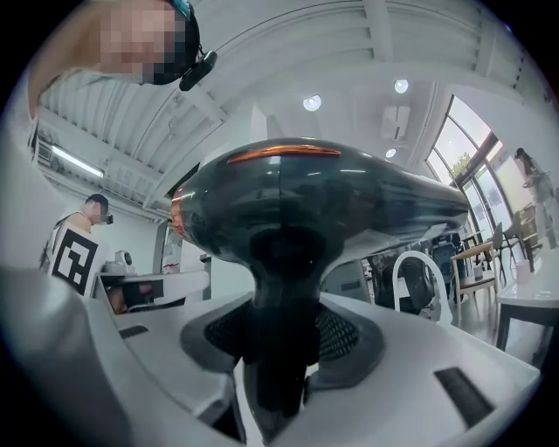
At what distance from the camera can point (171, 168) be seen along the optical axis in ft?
5.22

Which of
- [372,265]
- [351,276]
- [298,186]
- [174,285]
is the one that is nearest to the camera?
[298,186]

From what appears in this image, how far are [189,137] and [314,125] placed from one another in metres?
4.73

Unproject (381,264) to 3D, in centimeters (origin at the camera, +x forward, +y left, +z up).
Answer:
(93.6, -85.1, -33.2)

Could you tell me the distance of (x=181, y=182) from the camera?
6.267ft

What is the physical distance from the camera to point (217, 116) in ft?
3.73

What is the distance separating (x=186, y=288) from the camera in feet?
0.43

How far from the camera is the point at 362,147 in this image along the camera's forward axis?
513.8 centimetres

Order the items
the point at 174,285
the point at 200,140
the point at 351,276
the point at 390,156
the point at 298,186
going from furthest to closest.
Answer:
the point at 390,156
the point at 200,140
the point at 351,276
the point at 174,285
the point at 298,186

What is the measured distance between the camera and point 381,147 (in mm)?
4857

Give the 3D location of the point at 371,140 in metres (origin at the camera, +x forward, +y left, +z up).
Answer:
(4.697, -4.133, 3.829)

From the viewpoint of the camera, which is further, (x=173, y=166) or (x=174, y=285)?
(x=173, y=166)

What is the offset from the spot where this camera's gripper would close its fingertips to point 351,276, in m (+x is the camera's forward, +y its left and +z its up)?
(0.586, -0.423, -0.249)

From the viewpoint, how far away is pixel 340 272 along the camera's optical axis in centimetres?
71.0

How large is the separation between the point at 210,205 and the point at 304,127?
231.96 inches

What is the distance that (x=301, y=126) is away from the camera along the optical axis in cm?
440.0

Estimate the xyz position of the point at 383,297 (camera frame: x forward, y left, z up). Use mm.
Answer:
(892, -901, -633)

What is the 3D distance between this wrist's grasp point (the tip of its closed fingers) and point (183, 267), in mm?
1371

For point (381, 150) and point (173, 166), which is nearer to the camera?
point (173, 166)

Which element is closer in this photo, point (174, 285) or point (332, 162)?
point (332, 162)

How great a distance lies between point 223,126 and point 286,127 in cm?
428.3

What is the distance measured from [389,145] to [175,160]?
7822 millimetres

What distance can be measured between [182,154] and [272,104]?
1336 millimetres

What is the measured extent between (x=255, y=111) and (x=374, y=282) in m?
1.91

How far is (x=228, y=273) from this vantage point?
0.49m

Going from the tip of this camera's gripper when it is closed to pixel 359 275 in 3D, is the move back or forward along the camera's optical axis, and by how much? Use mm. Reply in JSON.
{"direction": "forward", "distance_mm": 587}

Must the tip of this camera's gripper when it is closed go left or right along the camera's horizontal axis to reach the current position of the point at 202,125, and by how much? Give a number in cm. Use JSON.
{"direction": "left", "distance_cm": 101.5}
